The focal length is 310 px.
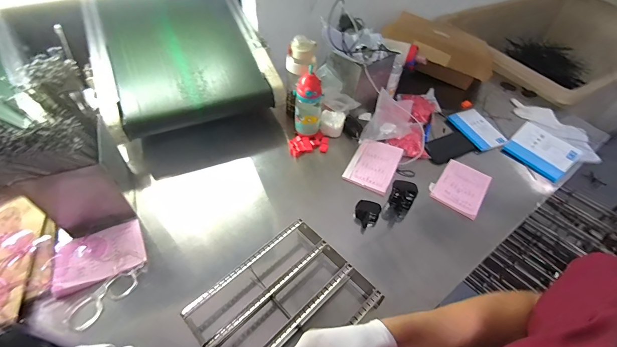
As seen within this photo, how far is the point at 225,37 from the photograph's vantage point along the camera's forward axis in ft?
3.203

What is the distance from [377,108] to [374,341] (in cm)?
80.6

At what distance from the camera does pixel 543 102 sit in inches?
46.99

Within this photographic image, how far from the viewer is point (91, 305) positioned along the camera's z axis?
63.3cm

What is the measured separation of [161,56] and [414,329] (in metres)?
0.932

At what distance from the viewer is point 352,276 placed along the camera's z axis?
67.5cm

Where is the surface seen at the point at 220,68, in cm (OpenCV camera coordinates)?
(-26.6, -31.6, 93.3)

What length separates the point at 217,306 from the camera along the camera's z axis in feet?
2.272

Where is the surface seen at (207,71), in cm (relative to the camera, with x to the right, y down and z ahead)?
(-29.9, -30.2, 91.9)

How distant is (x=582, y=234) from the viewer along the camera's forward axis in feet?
3.852

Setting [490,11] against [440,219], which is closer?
[440,219]

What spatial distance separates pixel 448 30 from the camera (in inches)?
49.88

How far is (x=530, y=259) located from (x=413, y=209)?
19.89 inches

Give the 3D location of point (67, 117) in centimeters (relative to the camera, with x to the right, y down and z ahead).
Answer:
(-41.3, -9.7, 53.0)

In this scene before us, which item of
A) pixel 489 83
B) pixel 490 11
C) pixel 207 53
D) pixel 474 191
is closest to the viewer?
pixel 474 191

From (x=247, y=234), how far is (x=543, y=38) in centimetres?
223.2

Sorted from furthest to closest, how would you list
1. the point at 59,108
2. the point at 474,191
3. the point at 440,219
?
the point at 440,219 > the point at 474,191 > the point at 59,108

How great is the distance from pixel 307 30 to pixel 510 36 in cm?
162.3

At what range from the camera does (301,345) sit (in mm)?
347

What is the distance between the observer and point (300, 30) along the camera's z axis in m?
1.053

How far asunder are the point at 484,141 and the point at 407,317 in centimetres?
83.4

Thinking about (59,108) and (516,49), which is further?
(516,49)
